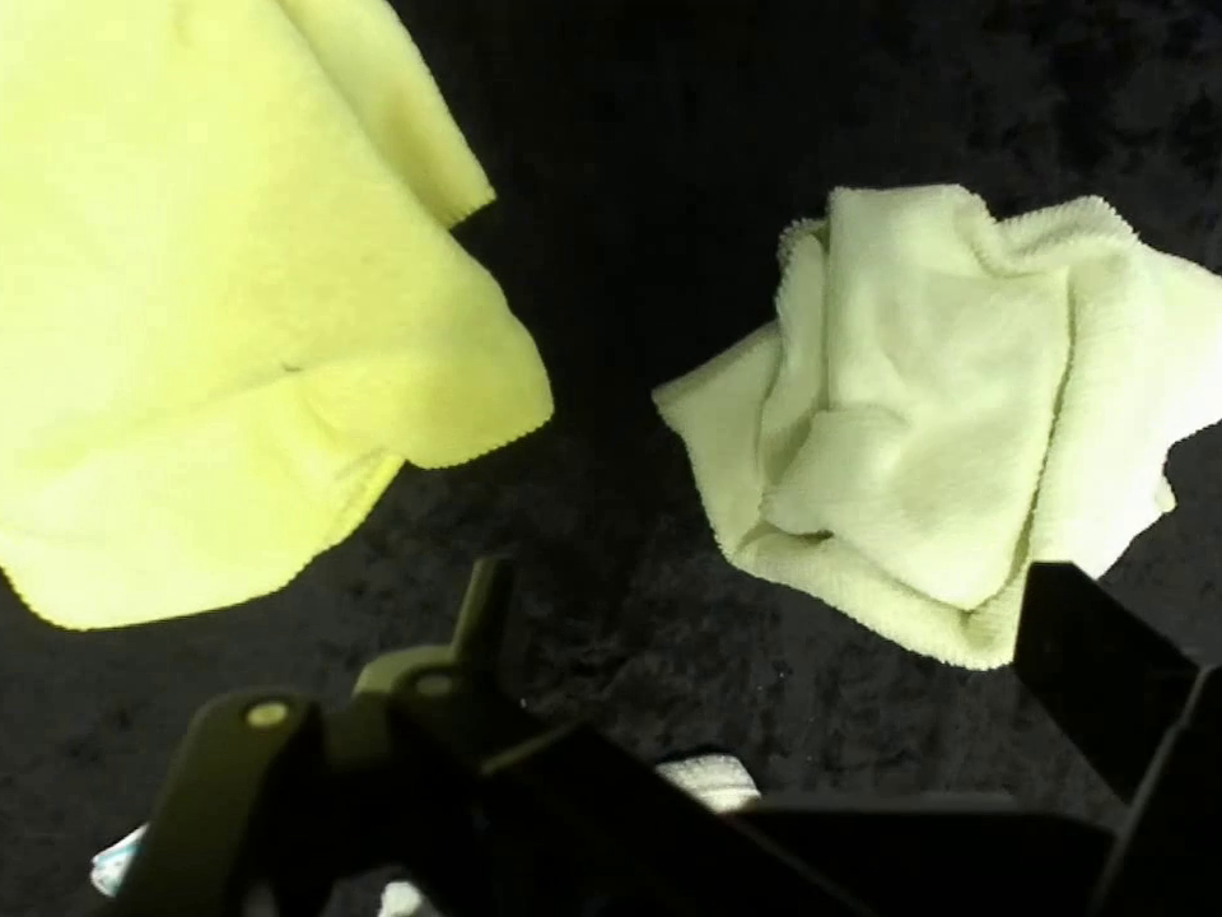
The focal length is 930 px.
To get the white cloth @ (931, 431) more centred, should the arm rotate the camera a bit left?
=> No.
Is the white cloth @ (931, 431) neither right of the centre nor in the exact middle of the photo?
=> No.
